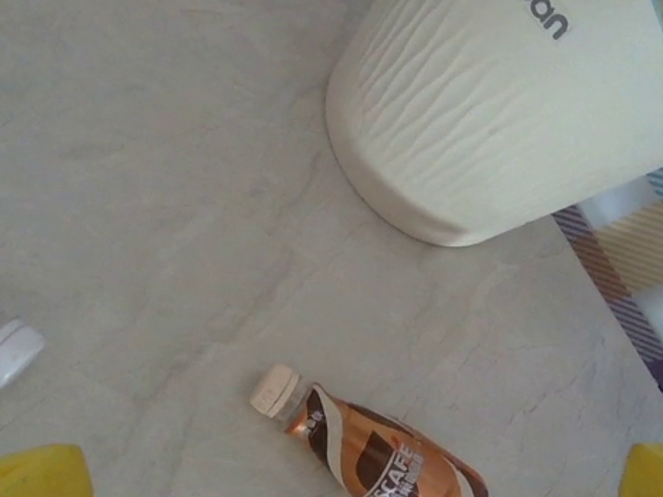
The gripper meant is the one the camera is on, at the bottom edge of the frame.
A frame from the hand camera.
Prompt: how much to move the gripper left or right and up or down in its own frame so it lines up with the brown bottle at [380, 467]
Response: 0.018 m right, 0.187 m down

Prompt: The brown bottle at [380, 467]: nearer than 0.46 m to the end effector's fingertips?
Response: Yes

